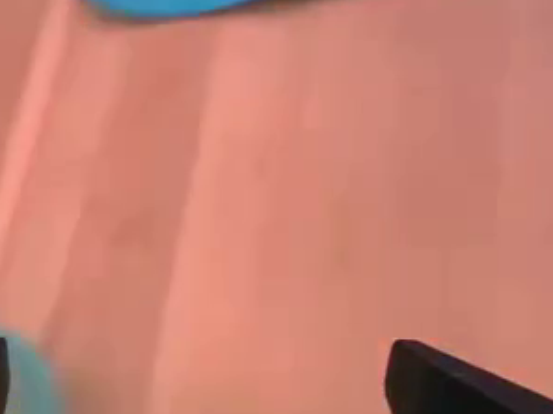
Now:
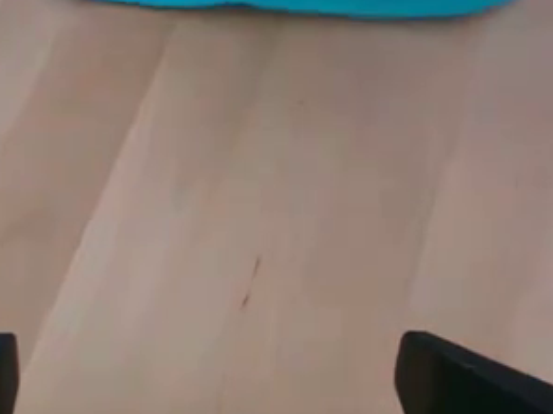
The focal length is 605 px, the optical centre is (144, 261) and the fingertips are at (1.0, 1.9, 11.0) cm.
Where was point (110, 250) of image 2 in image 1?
[207, 245]
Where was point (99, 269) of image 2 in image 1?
[201, 264]
